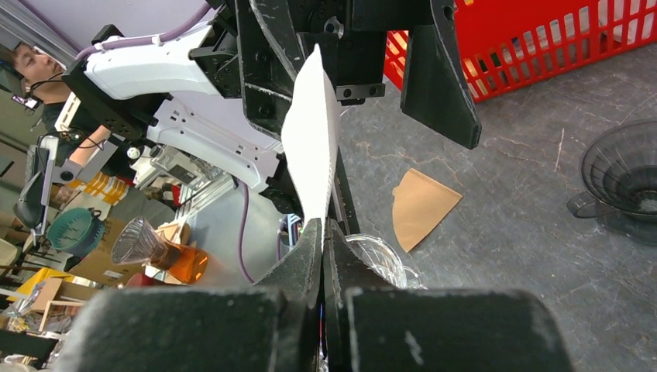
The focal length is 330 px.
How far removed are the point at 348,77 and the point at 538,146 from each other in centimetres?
36.0

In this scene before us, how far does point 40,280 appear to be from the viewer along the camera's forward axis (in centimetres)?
290.7

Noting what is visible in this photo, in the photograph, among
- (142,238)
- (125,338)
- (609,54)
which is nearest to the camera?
(125,338)

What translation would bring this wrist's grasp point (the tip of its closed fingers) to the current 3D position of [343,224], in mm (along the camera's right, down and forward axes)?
(32, 51, 454)

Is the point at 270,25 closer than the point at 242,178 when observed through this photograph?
Yes

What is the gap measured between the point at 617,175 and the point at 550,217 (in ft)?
0.271

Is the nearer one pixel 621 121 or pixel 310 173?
pixel 310 173

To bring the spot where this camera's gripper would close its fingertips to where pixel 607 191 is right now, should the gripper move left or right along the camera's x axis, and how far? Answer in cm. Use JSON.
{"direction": "right", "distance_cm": 29.0}

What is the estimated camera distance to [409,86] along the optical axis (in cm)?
22.0

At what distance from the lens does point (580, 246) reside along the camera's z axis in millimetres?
372

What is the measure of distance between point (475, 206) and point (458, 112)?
1.079 feet

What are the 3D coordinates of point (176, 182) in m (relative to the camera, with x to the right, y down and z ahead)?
(-0.479, -0.013, 1.058)

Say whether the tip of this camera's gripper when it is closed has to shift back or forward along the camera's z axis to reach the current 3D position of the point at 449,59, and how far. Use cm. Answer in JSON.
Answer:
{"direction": "forward", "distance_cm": 3.5}

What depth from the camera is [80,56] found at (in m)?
0.398

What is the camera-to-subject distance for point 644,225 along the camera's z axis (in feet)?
1.138

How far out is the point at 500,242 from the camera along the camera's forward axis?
0.427 metres

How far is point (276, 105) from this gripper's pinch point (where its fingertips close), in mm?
82

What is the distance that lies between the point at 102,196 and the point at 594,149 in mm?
4777

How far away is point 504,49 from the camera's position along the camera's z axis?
46.3cm

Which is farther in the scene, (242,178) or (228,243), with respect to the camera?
(228,243)

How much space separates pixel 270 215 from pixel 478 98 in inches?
19.12

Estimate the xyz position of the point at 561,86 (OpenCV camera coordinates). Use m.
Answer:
(0.343, -0.147, 0.484)

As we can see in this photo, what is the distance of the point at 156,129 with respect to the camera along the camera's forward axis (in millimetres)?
464

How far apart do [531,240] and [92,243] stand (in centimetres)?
297.8

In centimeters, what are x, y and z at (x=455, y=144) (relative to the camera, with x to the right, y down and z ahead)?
(21.1, -6.9, 54.8)

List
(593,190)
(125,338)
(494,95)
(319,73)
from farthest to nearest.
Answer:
(494,95), (593,190), (319,73), (125,338)

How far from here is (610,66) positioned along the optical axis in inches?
17.88
